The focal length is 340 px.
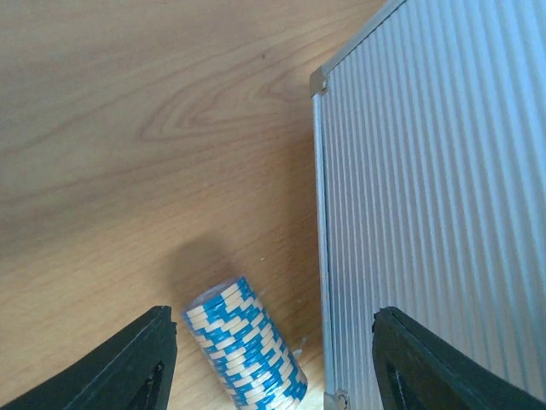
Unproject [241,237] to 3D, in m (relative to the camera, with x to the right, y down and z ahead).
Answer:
(-0.019, 0.021, 0.217)

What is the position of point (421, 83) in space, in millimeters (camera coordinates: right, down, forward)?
(61, -49, 133)

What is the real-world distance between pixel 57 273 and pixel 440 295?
180 millimetres

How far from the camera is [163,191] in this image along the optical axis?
0.669 ft

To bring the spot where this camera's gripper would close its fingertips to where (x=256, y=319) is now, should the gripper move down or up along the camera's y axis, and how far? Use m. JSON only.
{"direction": "down", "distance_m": 0.023}

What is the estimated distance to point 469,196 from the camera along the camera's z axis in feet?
0.371

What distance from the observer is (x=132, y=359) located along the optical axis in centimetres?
6.8

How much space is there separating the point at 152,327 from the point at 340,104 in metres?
0.149

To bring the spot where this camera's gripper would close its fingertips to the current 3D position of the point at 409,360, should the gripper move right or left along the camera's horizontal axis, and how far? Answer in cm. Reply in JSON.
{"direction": "right", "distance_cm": 2.9}

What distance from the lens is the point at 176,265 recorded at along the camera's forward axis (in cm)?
19.6

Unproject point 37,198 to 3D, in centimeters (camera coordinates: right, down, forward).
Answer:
(-12.4, -0.4, 17.6)

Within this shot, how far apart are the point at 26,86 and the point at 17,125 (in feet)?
0.079

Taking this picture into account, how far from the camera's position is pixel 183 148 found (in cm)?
21.6

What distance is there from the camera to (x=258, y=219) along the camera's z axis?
0.224 metres

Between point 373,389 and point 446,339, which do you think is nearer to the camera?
point 446,339

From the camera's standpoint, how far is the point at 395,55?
5.80 inches

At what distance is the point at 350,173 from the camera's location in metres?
0.172

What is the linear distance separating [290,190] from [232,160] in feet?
0.153

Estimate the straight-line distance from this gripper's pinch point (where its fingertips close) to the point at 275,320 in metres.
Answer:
0.123

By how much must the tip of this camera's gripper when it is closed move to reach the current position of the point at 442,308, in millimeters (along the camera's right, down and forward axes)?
(61, 2, 25)

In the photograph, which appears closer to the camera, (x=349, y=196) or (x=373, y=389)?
(x=373, y=389)

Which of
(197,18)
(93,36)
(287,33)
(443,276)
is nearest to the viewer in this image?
(443,276)

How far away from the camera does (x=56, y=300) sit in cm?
16.9

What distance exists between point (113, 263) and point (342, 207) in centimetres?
12.8

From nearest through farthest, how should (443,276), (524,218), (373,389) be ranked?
(524,218) < (443,276) < (373,389)

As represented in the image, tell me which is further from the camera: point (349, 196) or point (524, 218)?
point (349, 196)

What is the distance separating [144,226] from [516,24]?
18.9 centimetres
